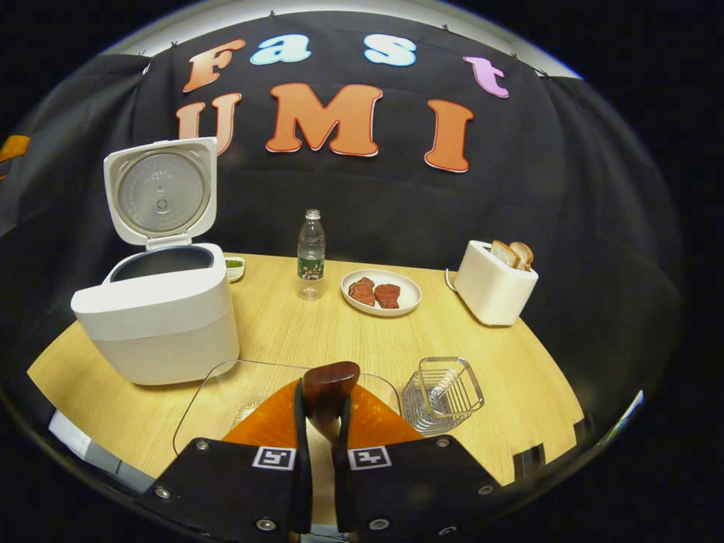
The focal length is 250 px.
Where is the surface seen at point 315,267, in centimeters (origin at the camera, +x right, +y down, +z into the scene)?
(-10.1, -1.0, 52.4)

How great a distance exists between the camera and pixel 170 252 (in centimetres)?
37.5

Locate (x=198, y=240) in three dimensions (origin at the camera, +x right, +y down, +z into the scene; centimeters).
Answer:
(-65.8, -15.2, 81.9)

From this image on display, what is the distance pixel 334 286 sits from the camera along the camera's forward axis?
2.073 ft

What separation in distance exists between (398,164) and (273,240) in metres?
0.532

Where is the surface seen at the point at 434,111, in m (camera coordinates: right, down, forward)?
(0.271, -0.598, 0.614)

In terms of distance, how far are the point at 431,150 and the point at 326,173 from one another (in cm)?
36.3

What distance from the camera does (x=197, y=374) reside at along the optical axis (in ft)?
0.827

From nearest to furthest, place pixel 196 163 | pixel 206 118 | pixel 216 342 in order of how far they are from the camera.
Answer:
pixel 216 342
pixel 196 163
pixel 206 118

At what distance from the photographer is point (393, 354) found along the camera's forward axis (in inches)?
16.08

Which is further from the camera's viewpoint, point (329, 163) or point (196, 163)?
point (329, 163)

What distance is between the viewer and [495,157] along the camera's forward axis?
0.689 metres

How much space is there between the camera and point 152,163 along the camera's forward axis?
0.271m

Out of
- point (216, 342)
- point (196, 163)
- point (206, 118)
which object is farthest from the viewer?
point (206, 118)

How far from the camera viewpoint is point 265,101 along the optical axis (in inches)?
22.43

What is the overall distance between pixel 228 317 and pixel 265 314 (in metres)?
0.214

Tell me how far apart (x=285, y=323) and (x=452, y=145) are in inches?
31.09

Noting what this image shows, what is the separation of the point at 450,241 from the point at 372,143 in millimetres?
468

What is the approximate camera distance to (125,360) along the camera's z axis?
0.570 feet

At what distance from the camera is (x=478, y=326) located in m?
0.509

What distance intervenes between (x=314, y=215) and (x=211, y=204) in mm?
219

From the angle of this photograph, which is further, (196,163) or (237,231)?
(237,231)
